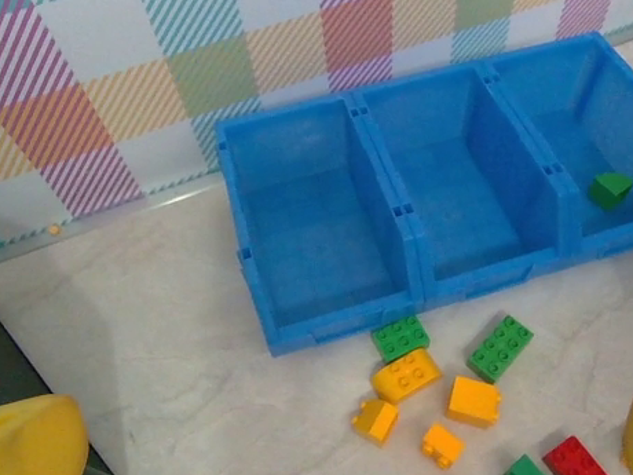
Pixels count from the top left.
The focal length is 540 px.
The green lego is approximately 37 millimetres in width.
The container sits 502 millimetres from the camera.
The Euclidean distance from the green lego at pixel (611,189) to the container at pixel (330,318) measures 346 millimetres.
